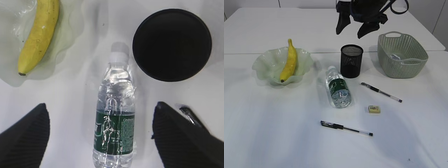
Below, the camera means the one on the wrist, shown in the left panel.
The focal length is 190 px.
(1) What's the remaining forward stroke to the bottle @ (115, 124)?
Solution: 11.3 centimetres
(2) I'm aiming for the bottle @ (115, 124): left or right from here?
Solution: Right
